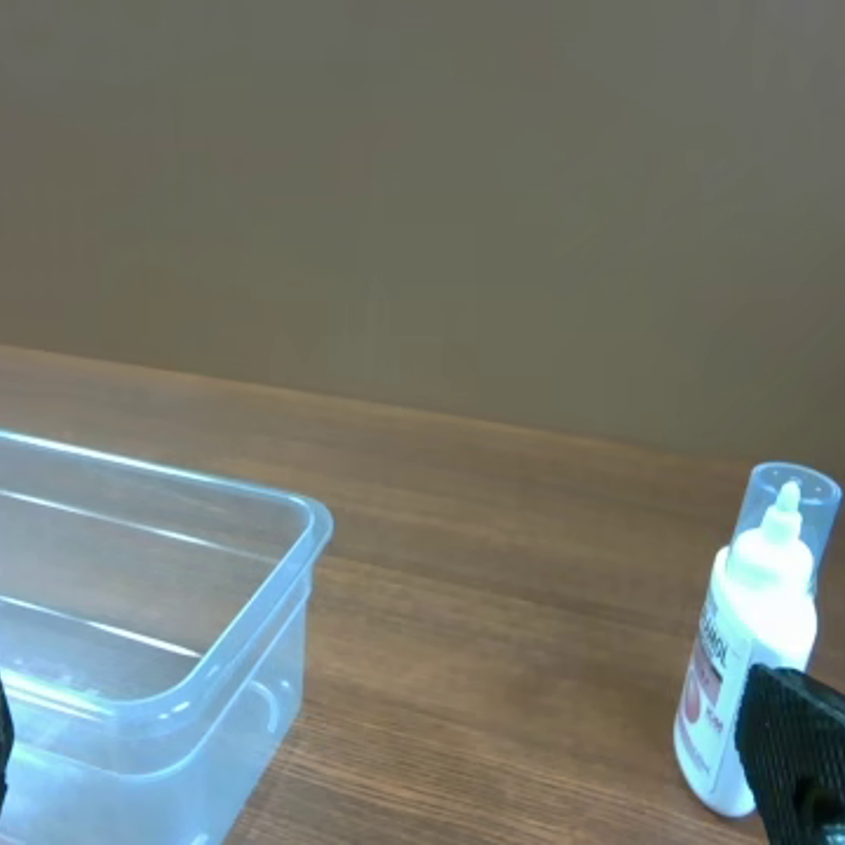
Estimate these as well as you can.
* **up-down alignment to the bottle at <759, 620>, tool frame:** Down: 10 centimetres.
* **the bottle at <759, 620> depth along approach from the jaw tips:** 14 centimetres.
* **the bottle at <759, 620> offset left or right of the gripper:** Right: 13 centimetres.
